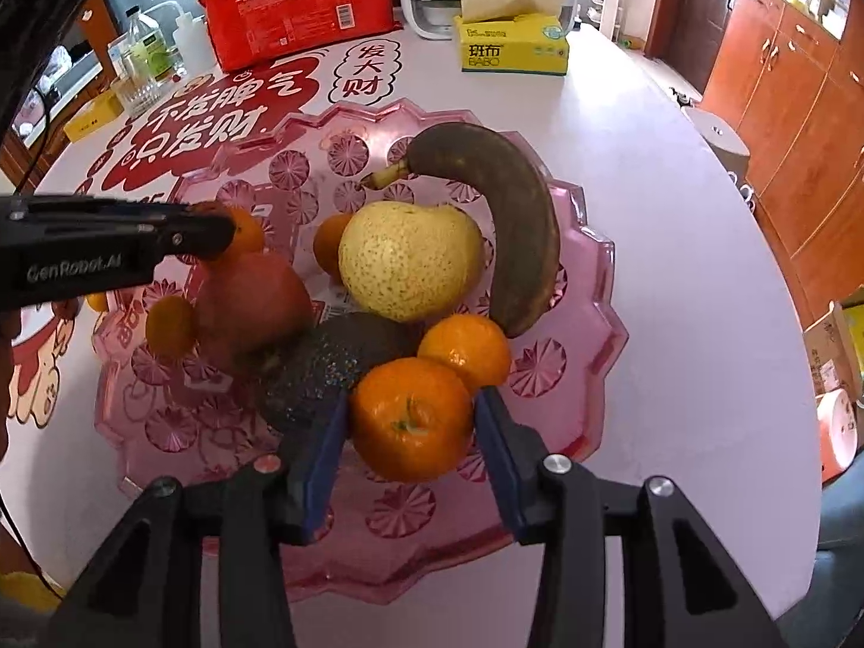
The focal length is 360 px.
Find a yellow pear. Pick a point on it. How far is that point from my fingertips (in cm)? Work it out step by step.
Where the fingertips would meet: pixel (413, 399), depth ~ 12.9 cm
Yellow pear: pixel (403, 259), depth ~ 15.1 cm
Forward = object depth - fingertip depth = 15.1 - 12.9 = 2.2 cm
Right of the fingertips ~ -0.4 cm
Down from the fingertips ~ -5.3 cm
Total distance = sqrt(forward**2 + right**2 + down**2) = sqrt(2.2**2 + (-0.4)**2 + (-5.3)**2) = 5.8 cm
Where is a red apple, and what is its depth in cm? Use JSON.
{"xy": [254, 300], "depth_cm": 16.0}
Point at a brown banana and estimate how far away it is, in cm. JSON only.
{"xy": [504, 211], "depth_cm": 16.3}
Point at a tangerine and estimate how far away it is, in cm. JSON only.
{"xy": [409, 416], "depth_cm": 10.7}
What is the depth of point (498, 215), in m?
0.167
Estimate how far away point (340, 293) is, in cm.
22.7
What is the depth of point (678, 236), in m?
0.234
